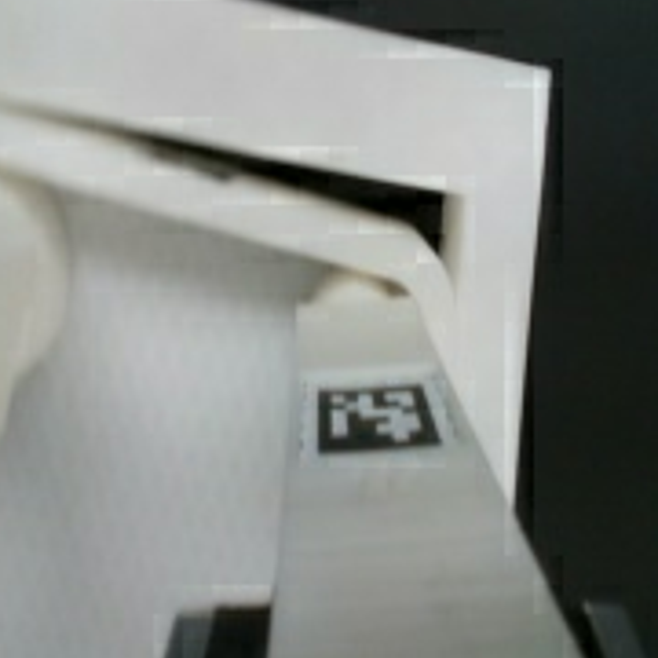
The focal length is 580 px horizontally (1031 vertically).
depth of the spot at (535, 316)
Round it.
around 7 inches
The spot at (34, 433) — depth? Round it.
around 7 inches
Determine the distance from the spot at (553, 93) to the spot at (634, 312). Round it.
around 2 inches
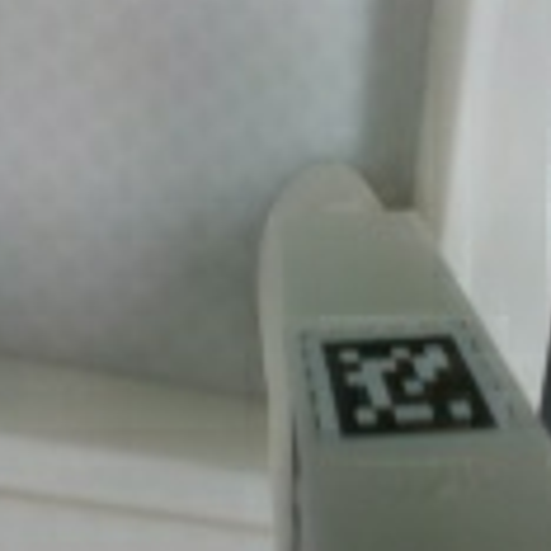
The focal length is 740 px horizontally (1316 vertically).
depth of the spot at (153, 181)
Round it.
around 7 inches
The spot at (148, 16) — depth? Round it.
around 7 inches
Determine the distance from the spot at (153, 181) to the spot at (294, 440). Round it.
around 3 inches
